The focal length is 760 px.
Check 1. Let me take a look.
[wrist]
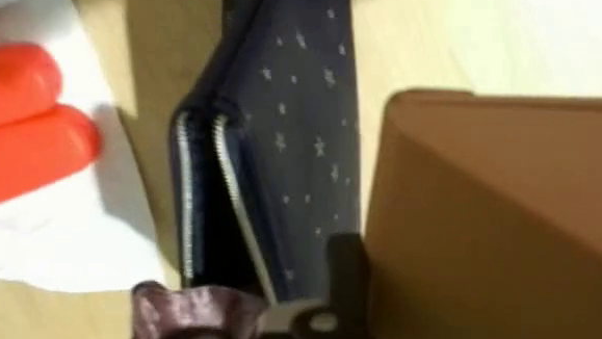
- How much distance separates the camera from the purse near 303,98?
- 301 millimetres.
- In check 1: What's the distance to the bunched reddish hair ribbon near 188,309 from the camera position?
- 264 millimetres.
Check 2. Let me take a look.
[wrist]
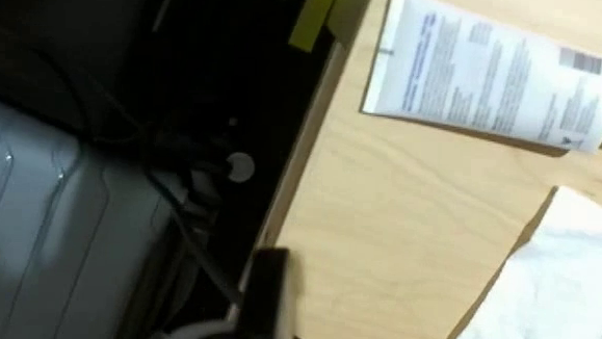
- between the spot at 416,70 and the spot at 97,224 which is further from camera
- The spot at 97,224.
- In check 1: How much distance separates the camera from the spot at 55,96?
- 388 millimetres.
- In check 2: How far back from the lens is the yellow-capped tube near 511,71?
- 302 millimetres.
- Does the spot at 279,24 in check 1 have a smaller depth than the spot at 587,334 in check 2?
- Yes.
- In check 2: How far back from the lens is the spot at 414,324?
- 346 millimetres.
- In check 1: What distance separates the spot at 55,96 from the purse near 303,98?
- 149 millimetres.
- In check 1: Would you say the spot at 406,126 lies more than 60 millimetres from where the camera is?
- Yes.
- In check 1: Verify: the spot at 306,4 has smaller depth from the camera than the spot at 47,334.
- Yes.
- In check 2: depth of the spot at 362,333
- 347 millimetres.
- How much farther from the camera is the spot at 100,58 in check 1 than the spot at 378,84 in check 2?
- 69 millimetres.
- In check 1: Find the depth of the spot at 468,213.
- 124 millimetres.
